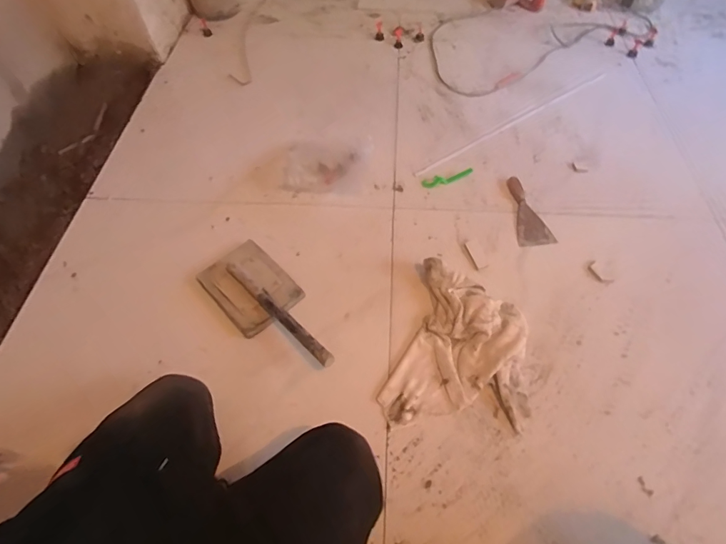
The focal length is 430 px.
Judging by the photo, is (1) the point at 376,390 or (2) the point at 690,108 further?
(2) the point at 690,108

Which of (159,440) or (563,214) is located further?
(563,214)

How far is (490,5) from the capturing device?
5.025ft

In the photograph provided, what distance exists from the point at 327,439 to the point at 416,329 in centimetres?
33.1

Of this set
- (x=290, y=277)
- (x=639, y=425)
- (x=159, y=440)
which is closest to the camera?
(x=159, y=440)

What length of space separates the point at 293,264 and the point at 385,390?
1.107 ft

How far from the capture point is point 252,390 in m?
0.822

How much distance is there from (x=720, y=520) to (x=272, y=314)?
0.838m

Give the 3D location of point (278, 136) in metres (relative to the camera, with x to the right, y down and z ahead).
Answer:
(-0.233, -0.376, 1.187)

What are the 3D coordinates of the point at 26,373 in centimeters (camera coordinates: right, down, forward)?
(-63.7, 19.2, 84.1)

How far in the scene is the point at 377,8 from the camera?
1535mm

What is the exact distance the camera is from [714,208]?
99.0 centimetres

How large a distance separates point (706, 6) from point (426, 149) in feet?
3.937

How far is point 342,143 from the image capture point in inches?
45.16

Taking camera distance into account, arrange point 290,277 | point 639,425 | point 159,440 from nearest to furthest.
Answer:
point 159,440 < point 639,425 < point 290,277

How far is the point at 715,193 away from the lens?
1018 millimetres

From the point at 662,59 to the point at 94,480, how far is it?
1764 mm

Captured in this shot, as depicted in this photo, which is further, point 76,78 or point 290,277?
point 76,78

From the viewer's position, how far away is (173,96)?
128.7cm

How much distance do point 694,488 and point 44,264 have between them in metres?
1.335

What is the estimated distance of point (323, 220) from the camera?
1.030 metres

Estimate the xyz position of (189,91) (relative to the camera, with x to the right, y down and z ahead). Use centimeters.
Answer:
(-52.3, -54.5, 130.3)

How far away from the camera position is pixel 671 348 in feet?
2.746
